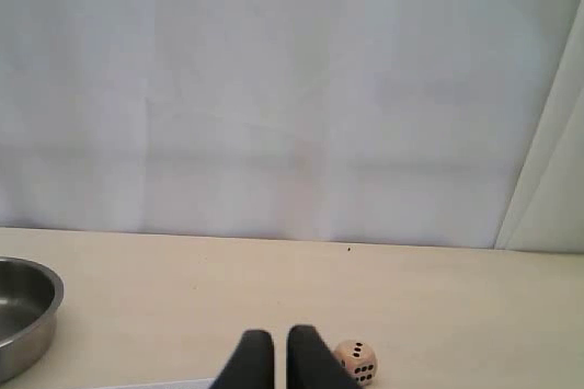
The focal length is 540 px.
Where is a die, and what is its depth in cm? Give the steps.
Position in the image: (355, 363)
Opposite edges: (342, 342), (374, 375)
Apparent span = √((374 − 342)² + (375 − 342)²) = 46 px
True span ≈ 3.7 cm
Distance from the camera = focal length × true span ÷ apparent span = 540 × 3.7 ÷ 46 = 43.4 cm
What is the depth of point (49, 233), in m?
0.714
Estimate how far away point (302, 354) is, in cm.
10.0
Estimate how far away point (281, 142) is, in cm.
67.1
